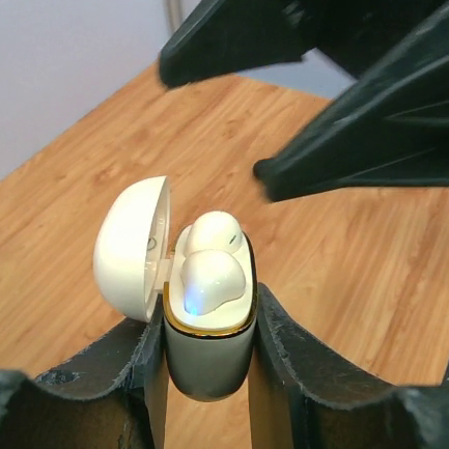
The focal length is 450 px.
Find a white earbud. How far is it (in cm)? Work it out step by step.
Position in the image: (215, 280)
Opposite edges: (182, 284), (245, 277)
Size in the image = sqrt((245 - 182)^2 + (284 - 277)^2) = 63 px
Actual size: about 1.5 cm
Depth = focal length * actual size / size in the image = 450 * 1.5 / 63 = 10.7 cm
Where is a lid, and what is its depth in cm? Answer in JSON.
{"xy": [132, 236], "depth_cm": 9.8}
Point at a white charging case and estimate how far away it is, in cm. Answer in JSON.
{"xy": [138, 278], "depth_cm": 9.5}
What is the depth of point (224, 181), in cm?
69.7
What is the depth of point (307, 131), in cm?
11.8
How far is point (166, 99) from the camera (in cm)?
86.4
